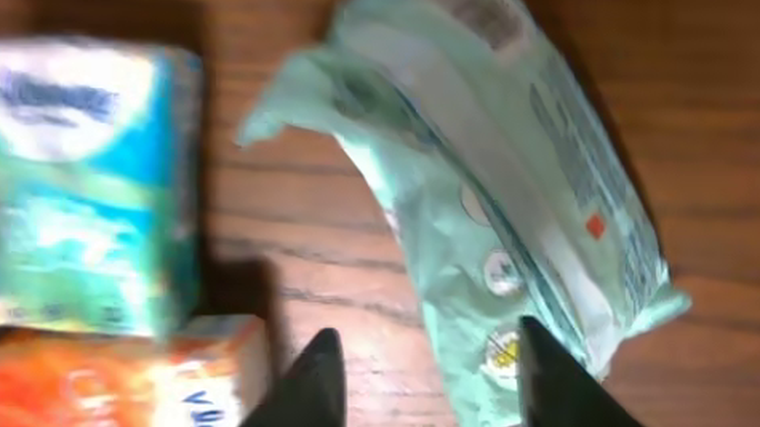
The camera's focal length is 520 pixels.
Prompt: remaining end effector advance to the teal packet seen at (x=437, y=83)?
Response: ~56 millimeters.

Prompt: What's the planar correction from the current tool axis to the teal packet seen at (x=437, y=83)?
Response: Right by 5 millimeters, up by 39 millimeters.

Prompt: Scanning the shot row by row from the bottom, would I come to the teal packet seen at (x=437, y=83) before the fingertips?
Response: No.

